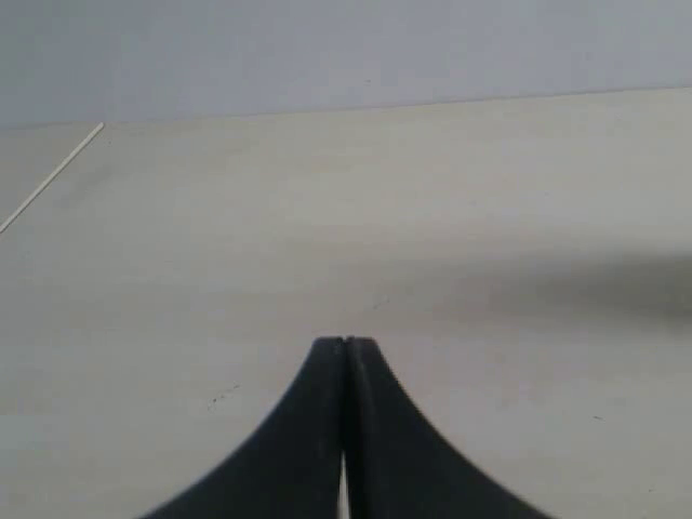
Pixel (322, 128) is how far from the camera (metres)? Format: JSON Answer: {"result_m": 0.633}
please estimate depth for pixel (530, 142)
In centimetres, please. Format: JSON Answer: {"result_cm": 55.9}
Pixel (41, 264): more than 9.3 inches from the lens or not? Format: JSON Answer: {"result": true}
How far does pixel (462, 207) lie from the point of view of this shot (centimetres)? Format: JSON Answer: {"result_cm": 47.4}
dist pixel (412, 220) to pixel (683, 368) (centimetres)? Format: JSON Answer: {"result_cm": 22.3}
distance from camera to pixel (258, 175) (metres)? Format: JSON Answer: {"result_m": 0.552}
